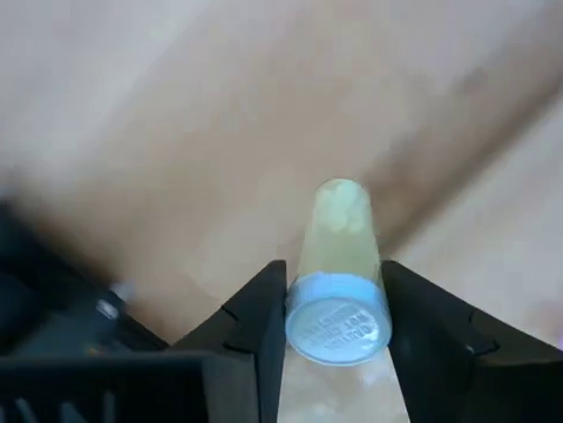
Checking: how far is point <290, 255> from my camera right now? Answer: roughly 27.8 cm
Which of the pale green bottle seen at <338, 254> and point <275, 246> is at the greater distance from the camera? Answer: point <275, 246>
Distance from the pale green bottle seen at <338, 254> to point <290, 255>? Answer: roughly 17.7 cm
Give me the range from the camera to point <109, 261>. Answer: roughly 28.3 cm
